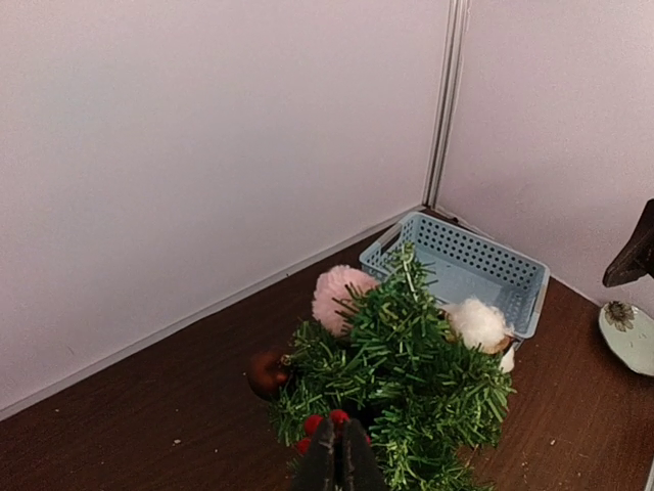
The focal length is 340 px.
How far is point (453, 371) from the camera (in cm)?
18.4
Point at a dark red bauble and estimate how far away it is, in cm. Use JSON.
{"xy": [268, 373], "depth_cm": 26.1}
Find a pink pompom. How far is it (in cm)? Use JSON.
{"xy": [340, 292], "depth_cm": 22.4}
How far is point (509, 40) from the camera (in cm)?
57.6
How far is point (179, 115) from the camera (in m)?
0.396
